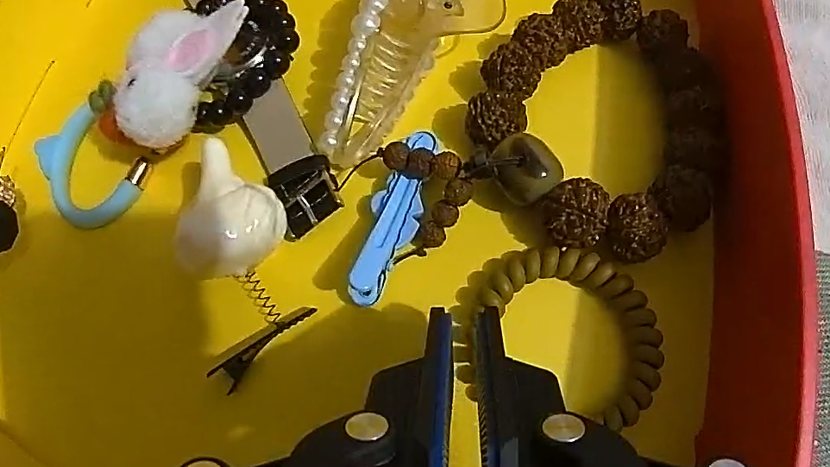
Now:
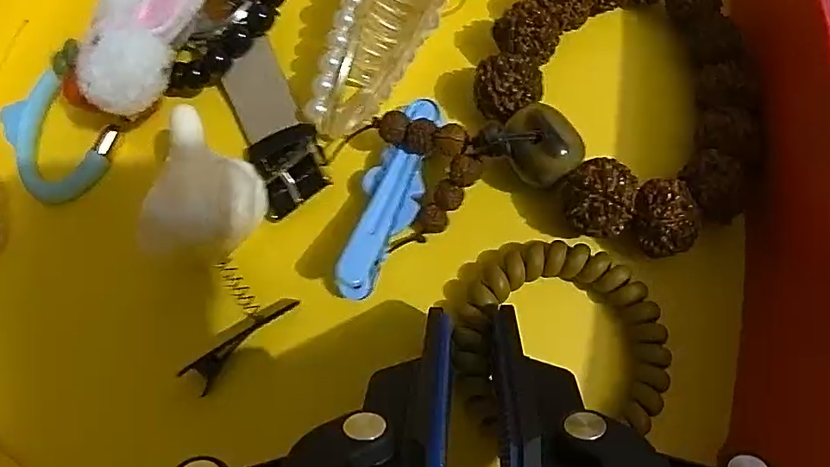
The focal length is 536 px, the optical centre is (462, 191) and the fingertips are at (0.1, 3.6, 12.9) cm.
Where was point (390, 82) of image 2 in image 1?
[392, 117]
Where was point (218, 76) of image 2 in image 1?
[240, 114]
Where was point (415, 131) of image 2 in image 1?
[415, 159]
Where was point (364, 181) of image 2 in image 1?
[372, 203]
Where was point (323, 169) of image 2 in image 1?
[336, 194]
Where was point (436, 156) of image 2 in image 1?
[433, 180]
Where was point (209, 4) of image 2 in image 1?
[230, 50]
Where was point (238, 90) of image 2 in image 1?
[257, 125]
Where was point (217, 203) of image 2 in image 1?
[242, 223]
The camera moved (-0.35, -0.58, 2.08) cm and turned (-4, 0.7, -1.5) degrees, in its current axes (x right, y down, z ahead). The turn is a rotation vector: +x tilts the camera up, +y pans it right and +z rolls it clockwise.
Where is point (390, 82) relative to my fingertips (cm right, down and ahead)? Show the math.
Same point in image 1: (392, 117)
Lens distortion: small
Without the rotation = (392, 117) rotated by (4, -0.7, 1.5) degrees = (387, 76)
Disparity in y = 76 - 82 = -6 px, too small to triangulate
Estimated depth ≈ 15.0 cm
Right of the camera = (x - centre x) · depth / focal length = (390 - 462) · 15.0 / 536 = -2.0 cm
Down from the camera = (y - centre y) · depth / focal length = (82 - 191) · 15.0 / 536 = -3.1 cm
From the fingertips = (right, down, depth) - fingertips = (-2.0, -3.1, 15.0) - (0.1, 3.6, 12.9) = (-2.1, -6.7, 2.1) cm
Between the fingers? no
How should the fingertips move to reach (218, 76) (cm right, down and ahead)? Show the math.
Same point in image 1: (240, 114)
Lens distortion: too large to triangulate
Estimated depth ≈ 15.6 cm
Right of the camera ≈ -7.8 cm
Down from the camera ≈ -3.7 cm
From the fingertips = (right, down, depth) - fingertips = (-7.8, -3.7, 15.6) - (0.1, 3.6, 12.9) = (-7.9, -7.3, 2.7) cm
Between the fingers? no
